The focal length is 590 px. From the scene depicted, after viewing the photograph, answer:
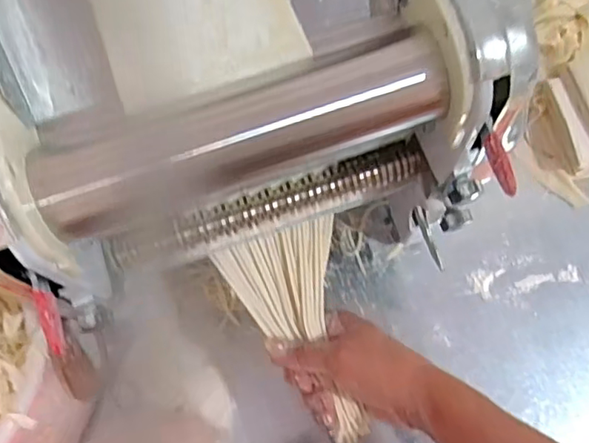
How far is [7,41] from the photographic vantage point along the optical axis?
0.35 meters

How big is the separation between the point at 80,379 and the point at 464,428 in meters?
0.40

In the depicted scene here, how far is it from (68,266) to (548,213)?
1.719 ft

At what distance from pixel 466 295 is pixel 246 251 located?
0.27m

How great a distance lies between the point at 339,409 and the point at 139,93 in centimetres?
30.7

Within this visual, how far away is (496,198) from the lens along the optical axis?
0.65m

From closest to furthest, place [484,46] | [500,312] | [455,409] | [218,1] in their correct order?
[484,46], [218,1], [455,409], [500,312]

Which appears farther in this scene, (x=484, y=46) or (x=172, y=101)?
(x=172, y=101)

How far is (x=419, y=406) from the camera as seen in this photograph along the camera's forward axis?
438 millimetres

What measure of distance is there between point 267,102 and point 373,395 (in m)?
0.24

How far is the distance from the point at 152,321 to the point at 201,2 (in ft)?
1.22

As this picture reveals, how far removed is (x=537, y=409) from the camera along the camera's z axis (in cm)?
59.7

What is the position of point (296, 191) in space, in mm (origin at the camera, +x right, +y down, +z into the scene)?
(2, -23, 460)

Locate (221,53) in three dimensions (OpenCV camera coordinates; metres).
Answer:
(-0.044, -0.101, 0.356)

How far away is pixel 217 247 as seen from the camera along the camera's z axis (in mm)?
483

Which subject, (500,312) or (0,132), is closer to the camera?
(0,132)

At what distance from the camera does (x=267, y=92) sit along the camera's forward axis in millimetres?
365

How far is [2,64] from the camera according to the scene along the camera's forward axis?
35.2cm

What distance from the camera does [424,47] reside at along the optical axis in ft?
1.10

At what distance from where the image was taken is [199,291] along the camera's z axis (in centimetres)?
63.4

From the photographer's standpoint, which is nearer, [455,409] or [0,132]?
[0,132]

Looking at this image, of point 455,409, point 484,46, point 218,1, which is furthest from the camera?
point 455,409

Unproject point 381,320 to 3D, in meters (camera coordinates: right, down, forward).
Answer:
(0.093, 0.107, 0.630)
